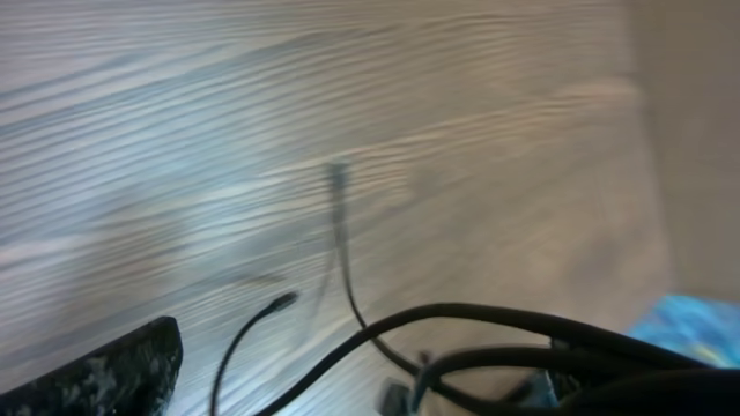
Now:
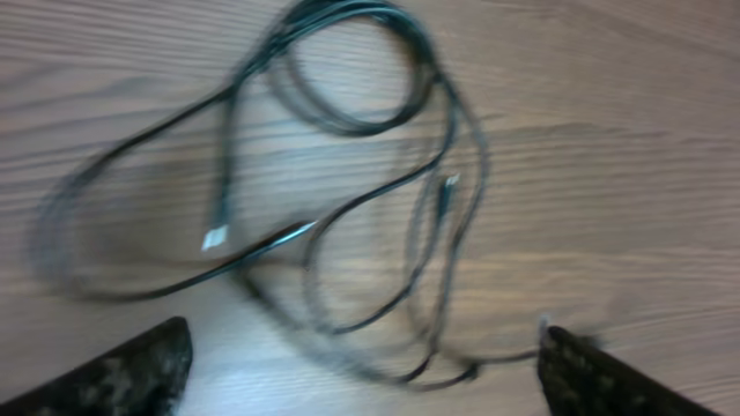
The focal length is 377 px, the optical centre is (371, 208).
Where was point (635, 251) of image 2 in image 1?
[415, 131]
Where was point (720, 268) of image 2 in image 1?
[499, 126]
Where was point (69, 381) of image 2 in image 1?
on the gripper
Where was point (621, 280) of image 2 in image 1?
[412, 159]
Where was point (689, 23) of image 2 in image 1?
out of view
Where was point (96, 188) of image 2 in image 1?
out of view
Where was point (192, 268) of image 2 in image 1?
out of view
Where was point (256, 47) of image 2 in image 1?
out of view
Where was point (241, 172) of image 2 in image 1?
out of view
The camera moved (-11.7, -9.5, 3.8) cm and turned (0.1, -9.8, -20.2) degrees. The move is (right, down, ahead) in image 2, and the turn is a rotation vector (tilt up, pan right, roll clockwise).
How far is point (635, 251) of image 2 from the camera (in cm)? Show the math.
In image 1: (415, 131)
Lens distortion: small
Corrected for the turn = (415, 131) rotated by (-0.1, 9.8, 20.2) degrees = (506, 161)
Disparity in x = 506 − 635 = -129 px
Pixels from centre = 506 − 371 = 135 px
Depth = (focal length × move right − pixels from centre × move ahead) ÷ disparity = (377 × (-11.7) − 135 × 3.8) ÷ (-129) = (-4410.9 − 513) ÷ (-129) = -4923.9 ÷ (-129) = 38.2 cm
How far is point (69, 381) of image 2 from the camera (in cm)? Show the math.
In image 1: it moves with the camera, so can't triangulate
Depth by eye ≈ 6.1 cm
